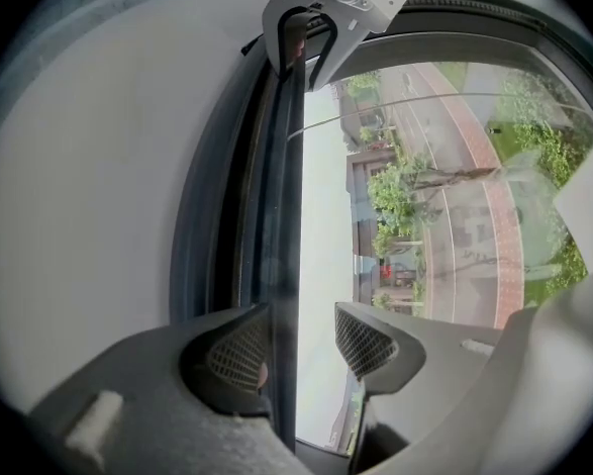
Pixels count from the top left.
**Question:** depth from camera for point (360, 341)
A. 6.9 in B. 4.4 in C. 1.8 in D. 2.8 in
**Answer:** D

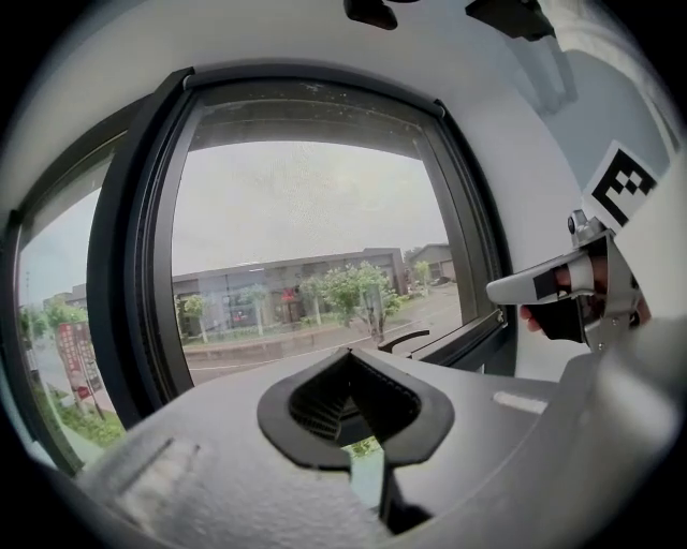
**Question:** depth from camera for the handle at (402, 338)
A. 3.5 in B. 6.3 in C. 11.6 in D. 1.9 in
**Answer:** C

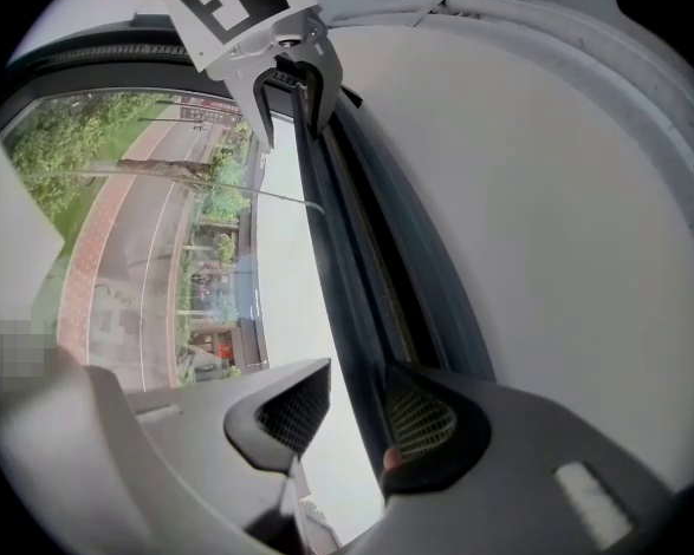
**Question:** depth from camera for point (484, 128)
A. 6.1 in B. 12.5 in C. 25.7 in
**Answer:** A

